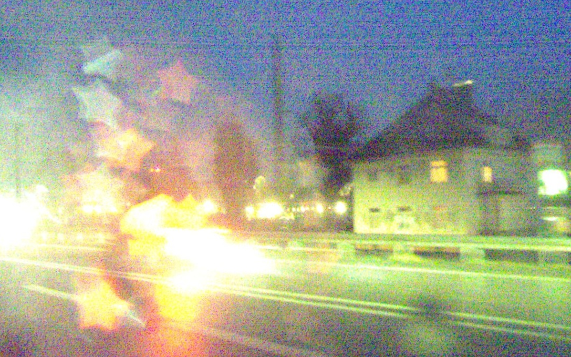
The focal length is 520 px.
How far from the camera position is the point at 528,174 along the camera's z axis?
46.2 meters

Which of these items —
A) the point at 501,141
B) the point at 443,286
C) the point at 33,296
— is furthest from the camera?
the point at 501,141

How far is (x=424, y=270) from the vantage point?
13191mm

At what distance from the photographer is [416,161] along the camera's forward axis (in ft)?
141

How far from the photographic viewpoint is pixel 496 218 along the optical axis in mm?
39070

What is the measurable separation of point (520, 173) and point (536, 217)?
192 inches

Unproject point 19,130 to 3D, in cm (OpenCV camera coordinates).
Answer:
(-2506, -434, 5321)

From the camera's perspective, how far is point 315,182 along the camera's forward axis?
71779 mm

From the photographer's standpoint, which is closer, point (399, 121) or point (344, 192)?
point (399, 121)

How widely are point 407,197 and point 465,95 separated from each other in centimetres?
1337

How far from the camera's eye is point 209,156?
72.7m

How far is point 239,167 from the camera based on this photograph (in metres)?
71.2

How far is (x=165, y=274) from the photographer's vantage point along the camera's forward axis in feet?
43.5

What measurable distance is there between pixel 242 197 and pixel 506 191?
40.5 metres

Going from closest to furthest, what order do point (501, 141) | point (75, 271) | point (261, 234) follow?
point (75, 271)
point (261, 234)
point (501, 141)

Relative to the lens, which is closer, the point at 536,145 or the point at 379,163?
the point at 536,145

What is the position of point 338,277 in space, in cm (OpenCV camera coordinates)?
(121, 216, 1168)

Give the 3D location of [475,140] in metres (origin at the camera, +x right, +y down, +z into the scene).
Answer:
(15.46, -3.05, 41.39)

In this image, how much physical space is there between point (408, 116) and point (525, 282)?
128 ft

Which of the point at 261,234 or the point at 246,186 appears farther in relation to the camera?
the point at 246,186

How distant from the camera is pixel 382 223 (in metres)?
45.7

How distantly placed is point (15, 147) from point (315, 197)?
1276 inches

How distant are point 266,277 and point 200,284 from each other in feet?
5.78
